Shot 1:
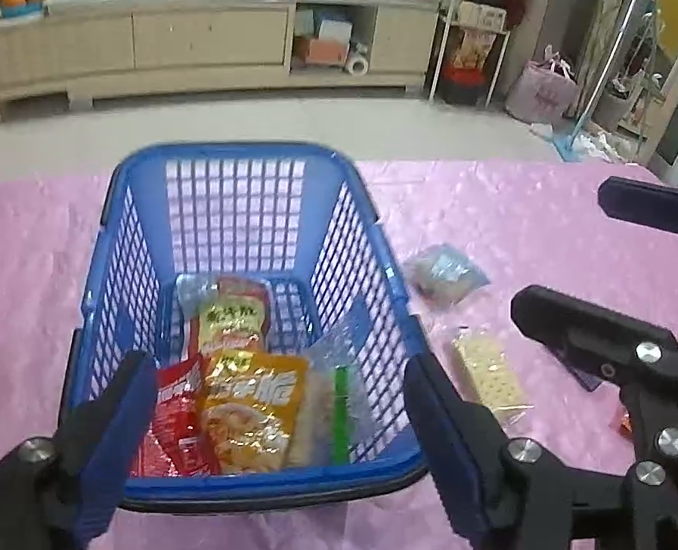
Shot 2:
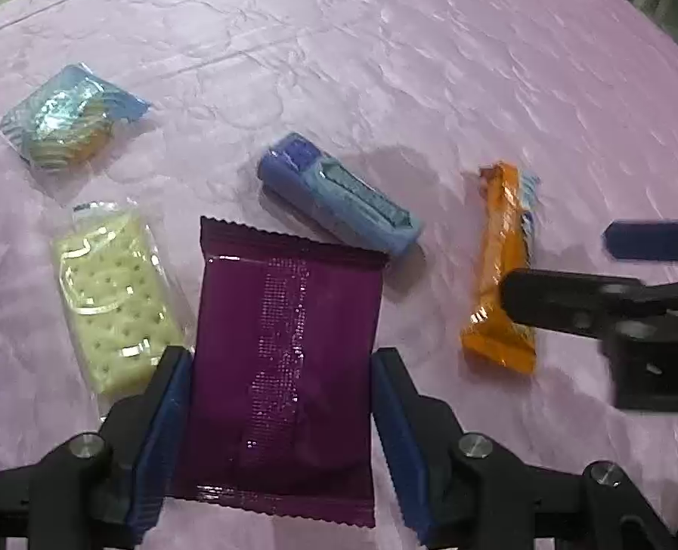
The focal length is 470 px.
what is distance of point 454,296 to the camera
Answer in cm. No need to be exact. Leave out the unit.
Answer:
21
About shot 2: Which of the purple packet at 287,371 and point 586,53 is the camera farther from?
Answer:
point 586,53
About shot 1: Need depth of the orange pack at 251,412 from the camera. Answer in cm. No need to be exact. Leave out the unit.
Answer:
25
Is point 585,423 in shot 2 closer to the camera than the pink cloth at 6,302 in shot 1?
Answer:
Yes.
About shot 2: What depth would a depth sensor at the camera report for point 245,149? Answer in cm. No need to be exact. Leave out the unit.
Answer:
23
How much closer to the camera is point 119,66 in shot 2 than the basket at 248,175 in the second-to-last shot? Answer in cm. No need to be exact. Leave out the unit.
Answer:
11
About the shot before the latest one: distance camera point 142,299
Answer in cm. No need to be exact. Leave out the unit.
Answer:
33
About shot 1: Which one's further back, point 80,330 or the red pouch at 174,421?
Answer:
red pouch at 174,421
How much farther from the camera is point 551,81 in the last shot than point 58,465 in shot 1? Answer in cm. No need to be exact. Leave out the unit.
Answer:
23
